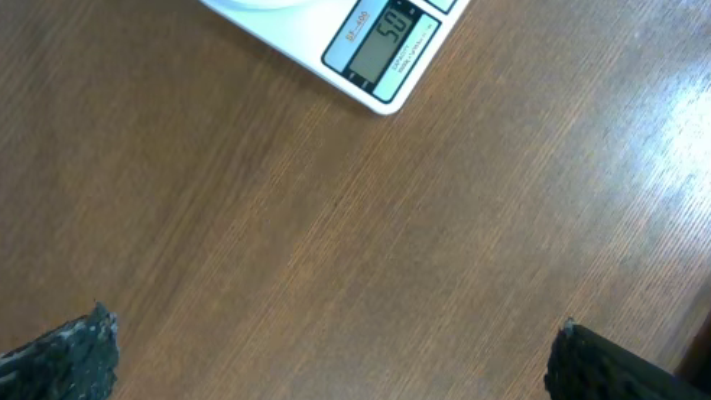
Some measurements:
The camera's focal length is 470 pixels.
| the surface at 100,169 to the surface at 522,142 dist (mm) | 301 |
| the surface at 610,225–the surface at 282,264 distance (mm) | 225 |
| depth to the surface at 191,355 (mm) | 328 |
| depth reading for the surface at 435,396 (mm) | 322 |
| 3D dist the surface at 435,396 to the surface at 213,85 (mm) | 266 |
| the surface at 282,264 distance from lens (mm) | 328 |
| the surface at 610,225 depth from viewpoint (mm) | 322 |
